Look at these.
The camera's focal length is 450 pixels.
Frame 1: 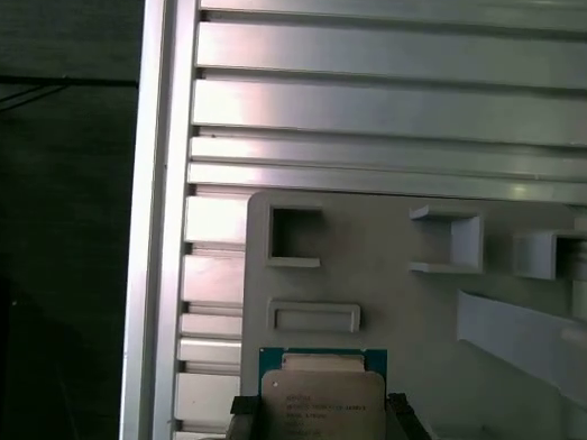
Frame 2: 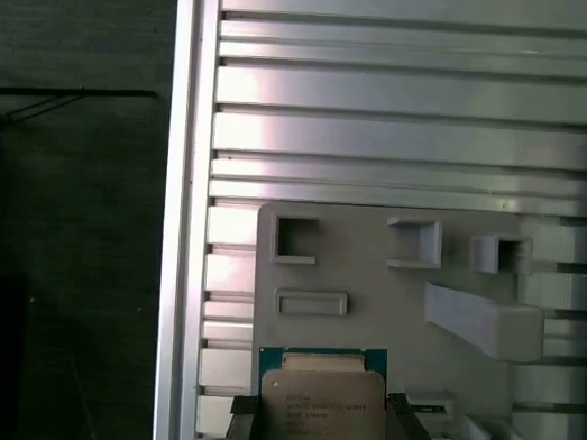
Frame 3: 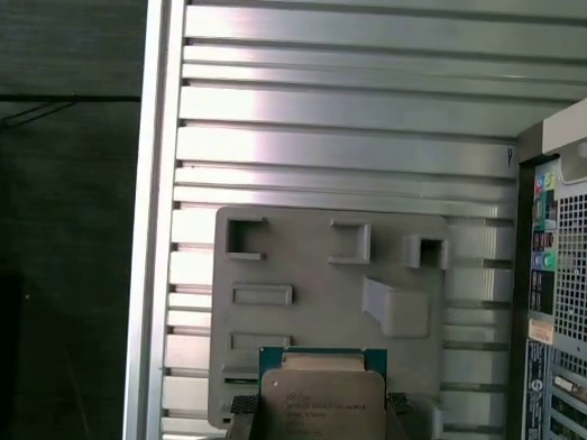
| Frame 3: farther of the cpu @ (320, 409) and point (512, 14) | point (512, 14) |
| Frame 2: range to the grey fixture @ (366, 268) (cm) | 36.7 |
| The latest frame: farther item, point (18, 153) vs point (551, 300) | point (18, 153) |
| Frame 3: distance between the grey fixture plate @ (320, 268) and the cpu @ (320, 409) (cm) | 27.0 |
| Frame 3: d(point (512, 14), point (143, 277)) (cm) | 44.0 |
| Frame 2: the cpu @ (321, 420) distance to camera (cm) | 14.7 |
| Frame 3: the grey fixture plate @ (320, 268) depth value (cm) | 41.8 |
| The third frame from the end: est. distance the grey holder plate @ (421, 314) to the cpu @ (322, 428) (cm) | 16.2 |
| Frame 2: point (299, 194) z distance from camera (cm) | 37.8 |
